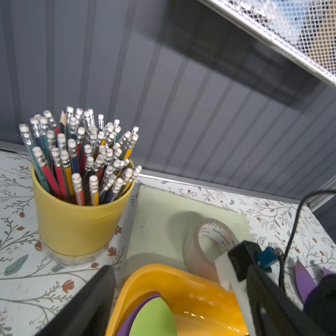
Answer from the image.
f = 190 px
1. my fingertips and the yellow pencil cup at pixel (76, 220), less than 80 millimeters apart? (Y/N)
N.
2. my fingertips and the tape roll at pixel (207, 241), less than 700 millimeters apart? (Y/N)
Y.
